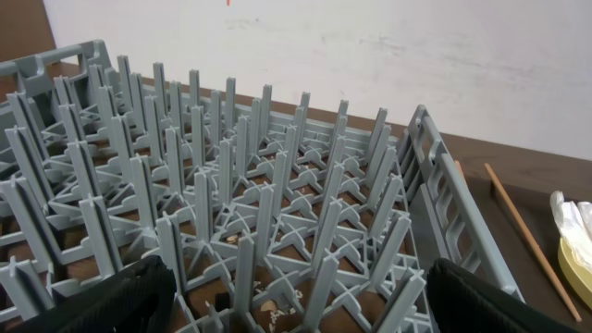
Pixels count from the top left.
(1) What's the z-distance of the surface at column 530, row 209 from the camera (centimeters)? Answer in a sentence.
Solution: The surface at column 530, row 209 appears at a camera distance of 42 centimeters.
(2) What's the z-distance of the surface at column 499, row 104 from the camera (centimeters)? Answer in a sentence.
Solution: The surface at column 499, row 104 appears at a camera distance of 56 centimeters.
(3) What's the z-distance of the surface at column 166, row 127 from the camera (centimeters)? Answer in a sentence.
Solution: The surface at column 166, row 127 appears at a camera distance of 42 centimeters.
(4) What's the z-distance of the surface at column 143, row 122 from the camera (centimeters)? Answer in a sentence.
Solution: The surface at column 143, row 122 appears at a camera distance of 41 centimeters.
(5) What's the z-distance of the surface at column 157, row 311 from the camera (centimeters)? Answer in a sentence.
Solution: The surface at column 157, row 311 appears at a camera distance of 9 centimeters.
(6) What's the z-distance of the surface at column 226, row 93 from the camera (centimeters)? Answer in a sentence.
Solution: The surface at column 226, row 93 appears at a camera distance of 42 centimeters.
